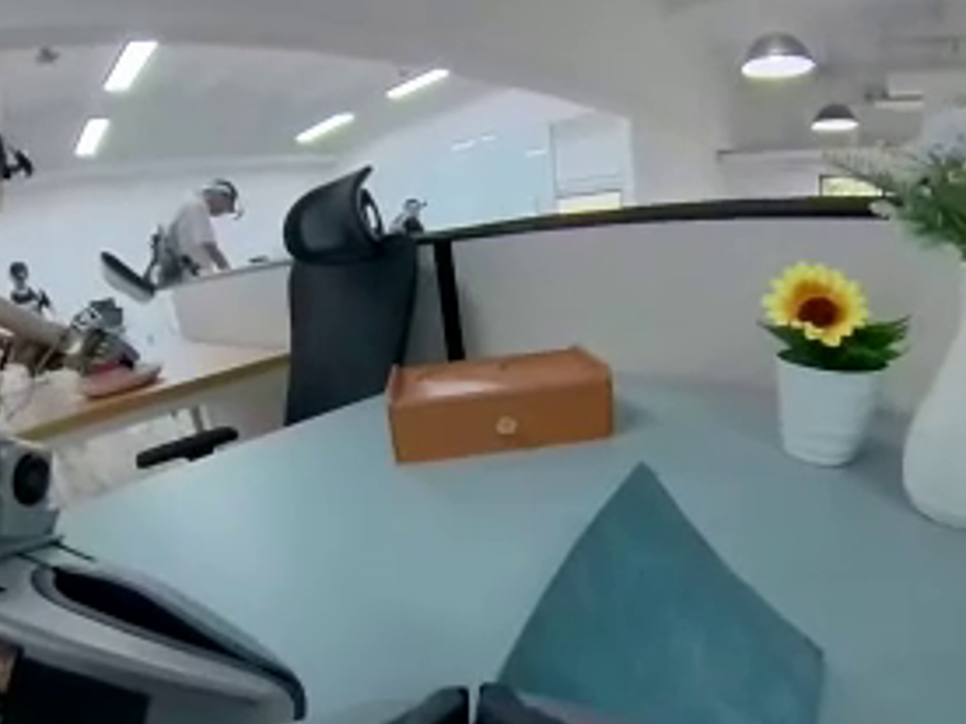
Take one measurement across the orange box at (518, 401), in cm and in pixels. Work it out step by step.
Real span ≈ 23.8 cm
Edges: (388, 418), (611, 390)
Apparent span = √((611 − 388)² + (418 − 390)²) = 225 px
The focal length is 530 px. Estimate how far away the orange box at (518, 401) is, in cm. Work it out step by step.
Depth = focal length × real span ÷ apparent span = 530 × 23.8 ÷ 225 = 56.1 cm
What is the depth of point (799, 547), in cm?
34.7
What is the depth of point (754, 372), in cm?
67.2
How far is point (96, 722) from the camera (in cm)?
10.7
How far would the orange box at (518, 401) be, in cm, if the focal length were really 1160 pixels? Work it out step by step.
Depth = focal length × real span ÷ apparent span = 1160 × 23.8 ÷ 225 = 122.7 cm
